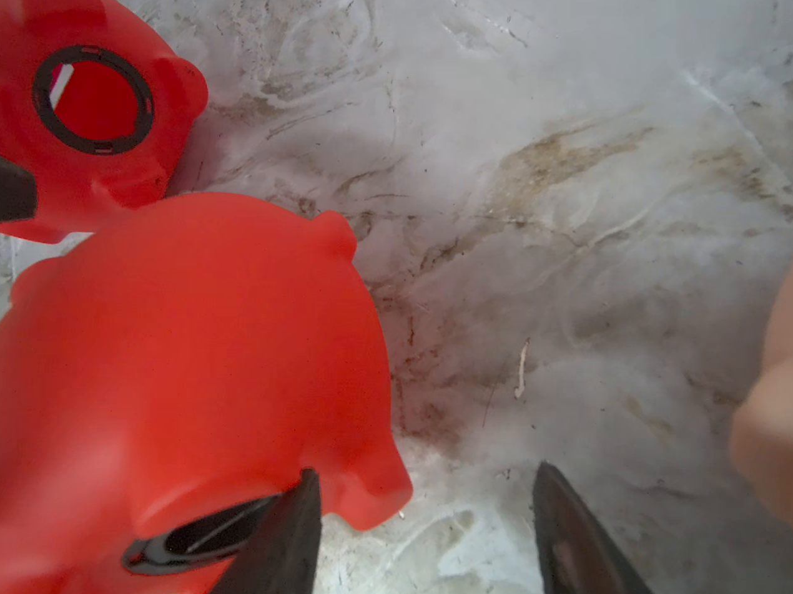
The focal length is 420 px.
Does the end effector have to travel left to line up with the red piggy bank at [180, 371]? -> Yes
